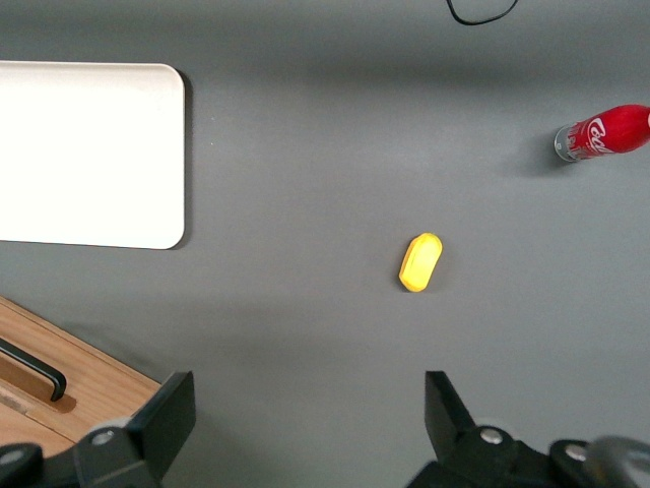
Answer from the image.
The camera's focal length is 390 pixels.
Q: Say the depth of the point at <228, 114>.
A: 556 millimeters.
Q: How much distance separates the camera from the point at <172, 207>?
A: 574 millimeters.
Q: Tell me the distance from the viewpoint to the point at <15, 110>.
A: 573 millimeters.
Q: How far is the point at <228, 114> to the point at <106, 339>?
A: 395 millimeters.
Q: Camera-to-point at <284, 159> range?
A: 558 millimeters.
